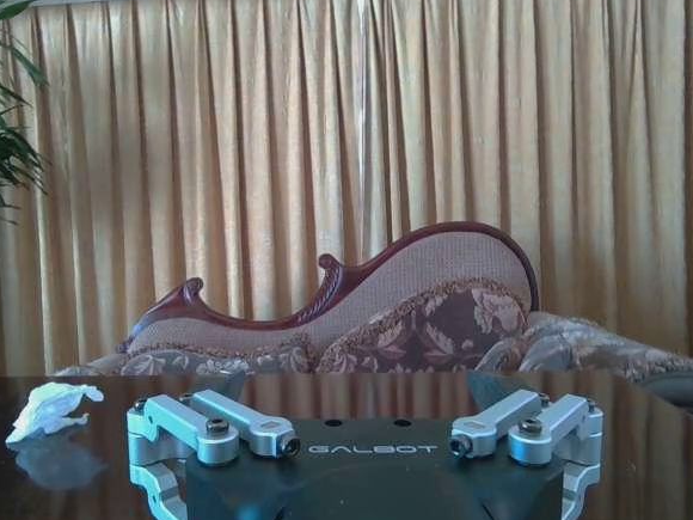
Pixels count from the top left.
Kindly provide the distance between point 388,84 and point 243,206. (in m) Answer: Point 388,84 and point 243,206 sit about 0.98 m from each other.
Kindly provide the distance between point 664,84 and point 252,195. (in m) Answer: Point 664,84 and point 252,195 sit about 2.11 m from each other.
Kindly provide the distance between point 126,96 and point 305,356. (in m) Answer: Point 126,96 and point 305,356 sit about 1.78 m from each other.
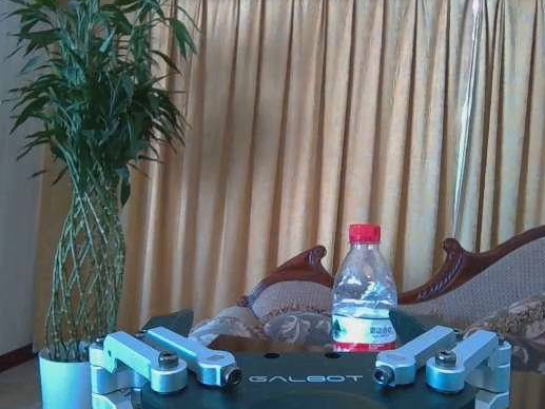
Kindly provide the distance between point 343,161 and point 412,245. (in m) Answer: Point 343,161 and point 412,245 sit about 0.60 m from each other.
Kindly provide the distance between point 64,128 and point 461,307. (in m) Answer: Point 64,128 and point 461,307 sit about 1.83 m from each other.
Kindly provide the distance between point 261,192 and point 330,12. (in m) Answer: Point 261,192 and point 330,12 sit about 1.11 m from each other.
